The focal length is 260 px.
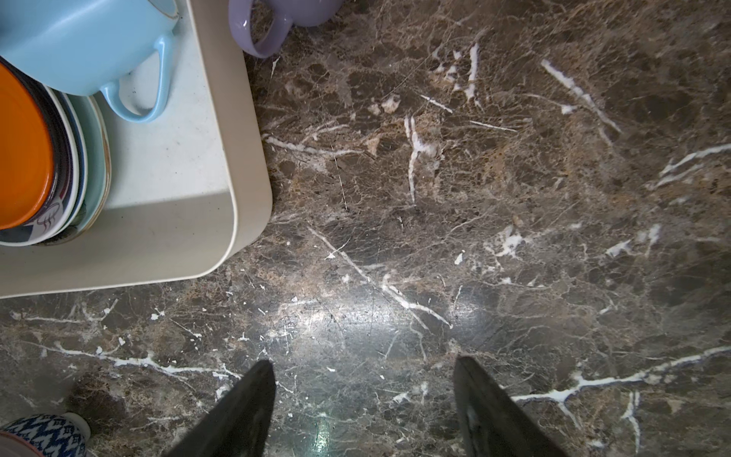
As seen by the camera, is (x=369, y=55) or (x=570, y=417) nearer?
(x=369, y=55)

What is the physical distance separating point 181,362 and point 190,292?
9.2 centimetres

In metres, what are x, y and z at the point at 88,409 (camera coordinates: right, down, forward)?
(-0.377, 0.232, 0.347)

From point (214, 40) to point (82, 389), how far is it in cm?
45.5

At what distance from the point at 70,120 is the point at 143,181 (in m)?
0.07

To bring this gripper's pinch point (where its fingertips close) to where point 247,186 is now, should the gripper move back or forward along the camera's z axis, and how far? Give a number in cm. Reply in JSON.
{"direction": "forward", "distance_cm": 10.2}

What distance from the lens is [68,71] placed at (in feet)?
0.65

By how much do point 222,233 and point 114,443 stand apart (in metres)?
0.35

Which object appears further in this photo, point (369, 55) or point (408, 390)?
point (408, 390)

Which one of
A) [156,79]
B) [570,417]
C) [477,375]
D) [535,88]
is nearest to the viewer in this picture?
[477,375]

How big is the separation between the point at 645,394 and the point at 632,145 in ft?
0.74

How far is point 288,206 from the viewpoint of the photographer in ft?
0.84

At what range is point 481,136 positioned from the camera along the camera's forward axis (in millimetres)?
221

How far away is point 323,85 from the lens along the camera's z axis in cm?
22.9

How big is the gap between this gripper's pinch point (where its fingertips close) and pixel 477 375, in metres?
0.04

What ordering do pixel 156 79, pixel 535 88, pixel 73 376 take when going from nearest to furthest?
pixel 535 88 < pixel 156 79 < pixel 73 376

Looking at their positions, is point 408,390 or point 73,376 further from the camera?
point 73,376

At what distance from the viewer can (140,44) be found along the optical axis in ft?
0.67

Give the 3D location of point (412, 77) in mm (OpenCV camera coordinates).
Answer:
(40, -120, 219)

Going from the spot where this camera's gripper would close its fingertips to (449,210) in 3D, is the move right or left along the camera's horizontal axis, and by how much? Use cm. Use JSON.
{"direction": "right", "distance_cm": 7.9}

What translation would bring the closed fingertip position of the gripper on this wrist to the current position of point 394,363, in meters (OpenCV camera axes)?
(0.032, 0.087, 0.181)

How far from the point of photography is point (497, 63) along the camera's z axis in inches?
8.24

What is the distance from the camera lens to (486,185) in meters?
0.23

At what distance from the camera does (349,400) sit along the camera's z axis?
29.2 centimetres

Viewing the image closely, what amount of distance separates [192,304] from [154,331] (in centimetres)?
6.6

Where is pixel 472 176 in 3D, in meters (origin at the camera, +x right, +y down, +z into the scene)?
(0.096, -0.042, 0.229)

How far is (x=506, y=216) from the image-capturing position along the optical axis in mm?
232
